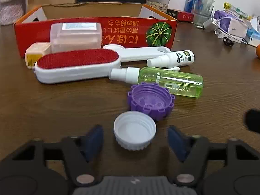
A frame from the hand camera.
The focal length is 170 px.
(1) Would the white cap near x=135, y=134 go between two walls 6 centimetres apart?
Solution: yes
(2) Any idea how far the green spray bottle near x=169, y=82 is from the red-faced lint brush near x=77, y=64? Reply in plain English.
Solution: That's roughly 12.6 centimetres.
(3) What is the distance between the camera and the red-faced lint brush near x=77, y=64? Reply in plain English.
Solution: The red-faced lint brush near x=77, y=64 sits about 22.3 centimetres away.
